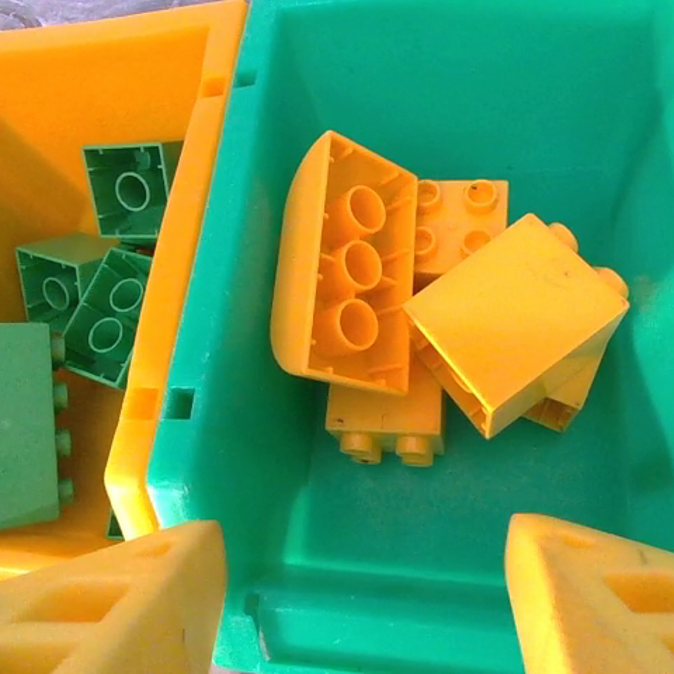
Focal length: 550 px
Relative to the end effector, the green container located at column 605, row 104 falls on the right.
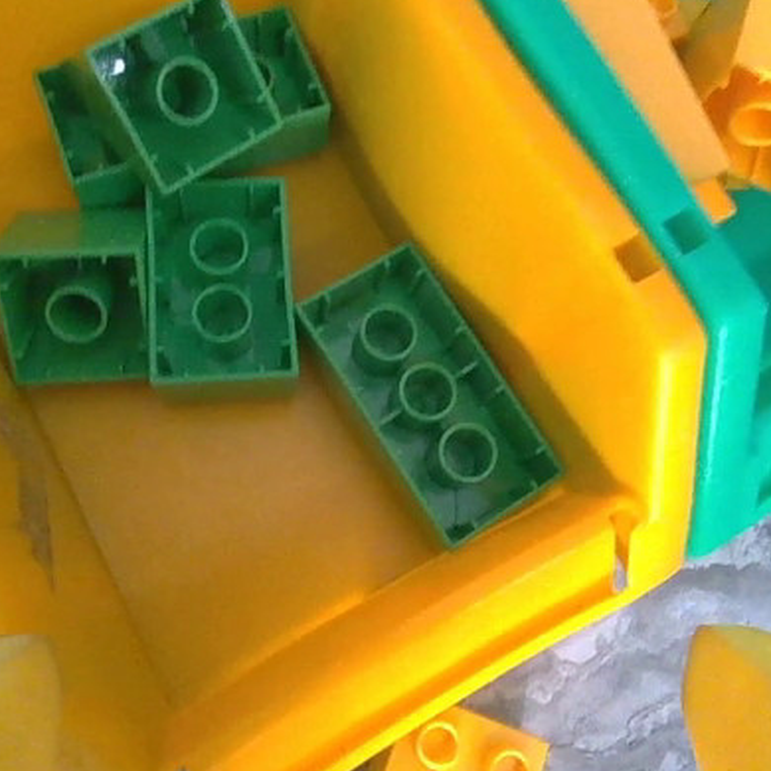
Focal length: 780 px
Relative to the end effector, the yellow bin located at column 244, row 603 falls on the left.
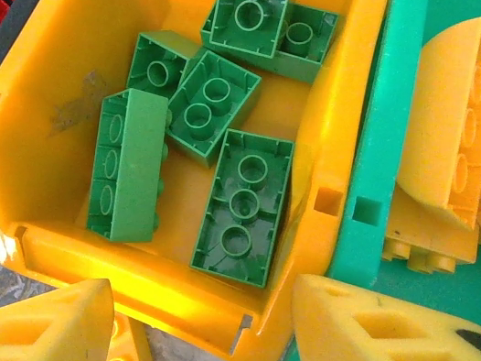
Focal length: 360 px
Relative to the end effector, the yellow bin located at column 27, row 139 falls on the left.
